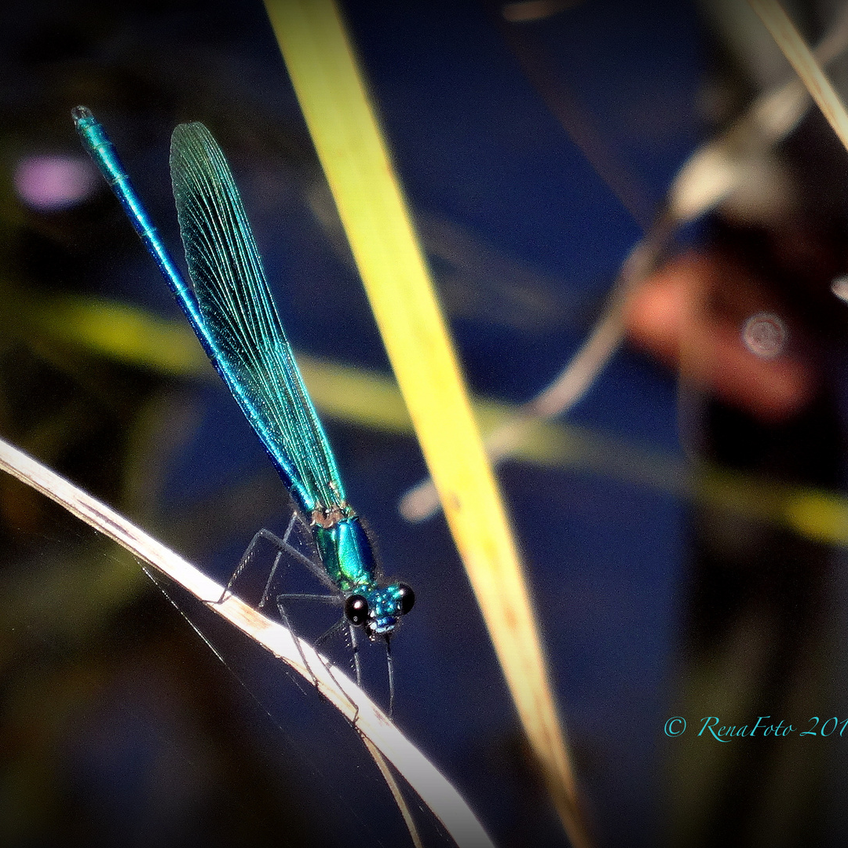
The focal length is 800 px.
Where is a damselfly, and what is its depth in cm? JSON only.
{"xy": [261, 379], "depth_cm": 6.5}
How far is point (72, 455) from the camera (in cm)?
6.6
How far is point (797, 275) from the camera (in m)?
0.07
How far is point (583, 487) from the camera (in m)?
0.07
